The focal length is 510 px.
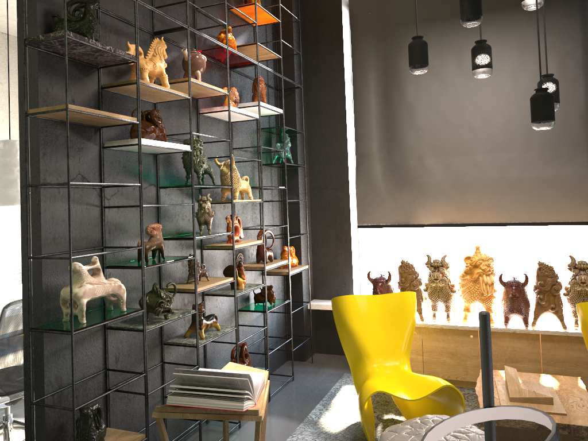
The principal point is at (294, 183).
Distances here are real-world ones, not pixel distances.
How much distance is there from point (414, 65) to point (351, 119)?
57.4 ft

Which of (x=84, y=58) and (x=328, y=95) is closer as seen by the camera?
(x=84, y=58)

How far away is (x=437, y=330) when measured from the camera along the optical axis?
4.27 metres

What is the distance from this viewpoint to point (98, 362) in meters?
2.76

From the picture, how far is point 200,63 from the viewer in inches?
135

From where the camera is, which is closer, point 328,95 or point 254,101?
point 254,101

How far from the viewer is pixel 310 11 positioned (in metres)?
5.41

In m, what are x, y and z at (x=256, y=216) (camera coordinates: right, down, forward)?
(-0.34, 0.30, 4.61)

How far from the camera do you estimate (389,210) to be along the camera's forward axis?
16.6 feet

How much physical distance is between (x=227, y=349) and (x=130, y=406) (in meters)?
1.13

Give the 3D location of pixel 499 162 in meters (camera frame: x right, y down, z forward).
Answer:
(1.89, -0.20, 4.68)

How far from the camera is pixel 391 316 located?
3778mm

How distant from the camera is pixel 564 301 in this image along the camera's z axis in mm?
4704

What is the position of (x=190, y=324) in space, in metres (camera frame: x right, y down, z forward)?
(-0.73, 0.99, 3.57)

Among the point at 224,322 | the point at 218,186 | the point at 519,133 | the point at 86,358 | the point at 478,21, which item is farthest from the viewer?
the point at 478,21

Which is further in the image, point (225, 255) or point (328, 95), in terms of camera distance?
point (328, 95)

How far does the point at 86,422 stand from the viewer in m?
2.43

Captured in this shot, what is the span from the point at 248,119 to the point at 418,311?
7.08 ft

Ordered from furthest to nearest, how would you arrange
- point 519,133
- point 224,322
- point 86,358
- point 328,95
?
point 328,95 → point 519,133 → point 224,322 → point 86,358

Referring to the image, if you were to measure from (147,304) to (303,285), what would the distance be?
8.05 ft

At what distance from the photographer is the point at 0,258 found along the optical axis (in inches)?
91.6

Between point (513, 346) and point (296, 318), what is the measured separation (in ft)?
6.61

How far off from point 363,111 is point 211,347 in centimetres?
274
